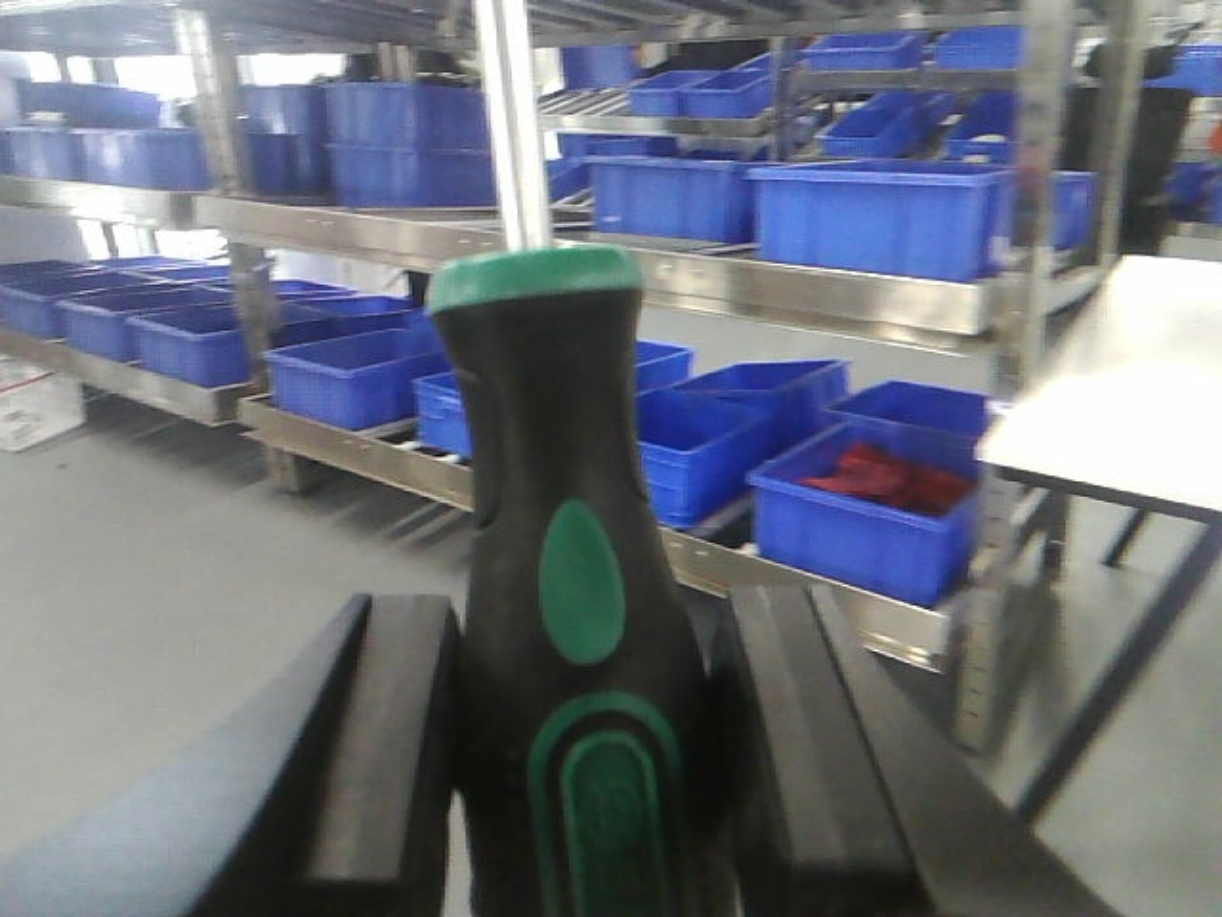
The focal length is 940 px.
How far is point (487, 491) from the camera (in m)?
0.11
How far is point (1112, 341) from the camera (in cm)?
156.0
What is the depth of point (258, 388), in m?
2.56
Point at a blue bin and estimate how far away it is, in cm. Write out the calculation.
Pixel: (902, 554)
Edges: (758, 470), (974, 536)
Size in pixels = sqrt((974 - 758)^2 + (536 - 470)^2) = 226 px
Real size ≈ 36.2 cm
Depth = focal length * real size / size in pixels = 940 * 36.2 / 226 = 150.6 cm
